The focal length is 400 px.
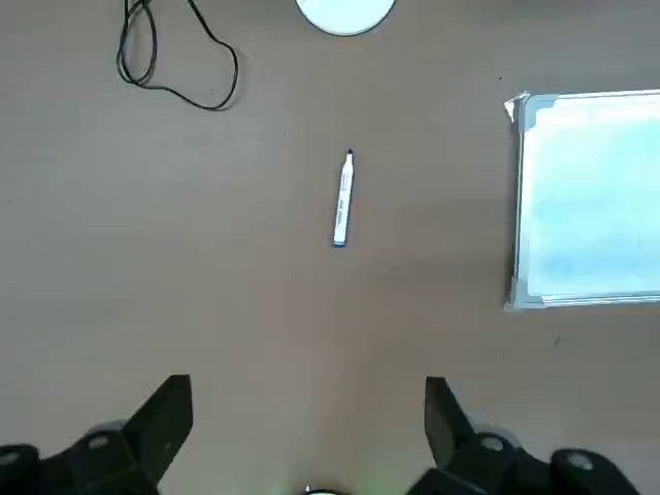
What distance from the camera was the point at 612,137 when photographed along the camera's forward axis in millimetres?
542

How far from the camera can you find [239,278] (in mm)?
597

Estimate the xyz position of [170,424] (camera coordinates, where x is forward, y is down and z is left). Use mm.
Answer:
(123, 53, 50)

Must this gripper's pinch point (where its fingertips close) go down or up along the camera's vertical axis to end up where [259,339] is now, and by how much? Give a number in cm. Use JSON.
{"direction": "down", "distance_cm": 8.2}

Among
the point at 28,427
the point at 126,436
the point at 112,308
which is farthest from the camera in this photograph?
the point at 28,427

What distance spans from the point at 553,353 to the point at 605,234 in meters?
0.193

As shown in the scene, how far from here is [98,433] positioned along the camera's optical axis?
9.9 centimetres

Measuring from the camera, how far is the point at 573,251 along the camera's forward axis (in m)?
0.573

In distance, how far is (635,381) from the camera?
2.028ft

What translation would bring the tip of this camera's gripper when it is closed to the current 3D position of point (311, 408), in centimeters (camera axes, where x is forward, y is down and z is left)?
(47.9, 19.7, 2.3)

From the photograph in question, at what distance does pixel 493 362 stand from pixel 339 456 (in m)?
0.290

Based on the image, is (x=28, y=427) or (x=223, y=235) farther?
(x=28, y=427)

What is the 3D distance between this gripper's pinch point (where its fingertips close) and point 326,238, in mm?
433

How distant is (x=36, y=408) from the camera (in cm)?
64.4

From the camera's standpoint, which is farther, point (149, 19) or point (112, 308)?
point (112, 308)

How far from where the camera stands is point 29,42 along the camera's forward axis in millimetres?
538

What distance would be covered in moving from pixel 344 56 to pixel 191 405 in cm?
51.0

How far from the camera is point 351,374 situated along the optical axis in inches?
24.51

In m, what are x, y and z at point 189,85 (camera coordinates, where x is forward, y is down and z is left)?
(0.546, -0.231, 0.196)

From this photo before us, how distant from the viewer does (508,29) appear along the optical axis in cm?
52.4

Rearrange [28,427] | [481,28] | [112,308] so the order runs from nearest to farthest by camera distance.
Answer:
1. [481,28]
2. [112,308]
3. [28,427]

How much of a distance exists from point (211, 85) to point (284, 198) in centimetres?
18.2

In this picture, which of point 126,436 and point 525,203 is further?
point 525,203

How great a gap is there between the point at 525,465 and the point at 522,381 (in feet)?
1.977

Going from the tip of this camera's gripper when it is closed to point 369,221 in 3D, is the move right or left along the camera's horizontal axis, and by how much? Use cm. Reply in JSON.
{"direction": "right", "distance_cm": 6.3}

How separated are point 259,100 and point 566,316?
0.549m

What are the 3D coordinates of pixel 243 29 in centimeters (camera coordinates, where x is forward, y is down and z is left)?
(53.1, -29.9, 11.7)
